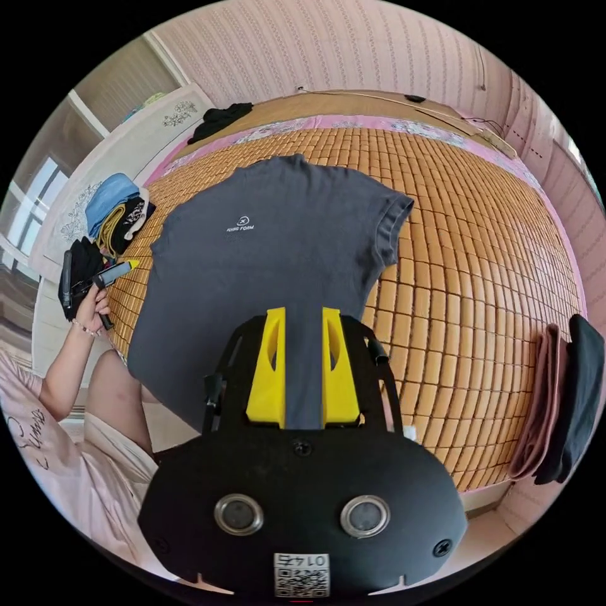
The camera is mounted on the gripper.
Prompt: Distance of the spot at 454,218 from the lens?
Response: Approximately 194 mm.

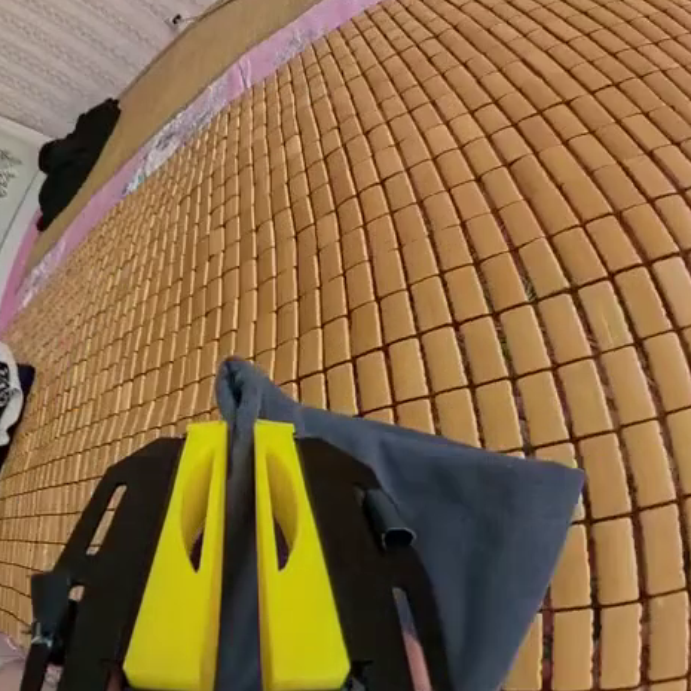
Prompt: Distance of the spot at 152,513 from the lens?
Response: Approximately 73 mm.

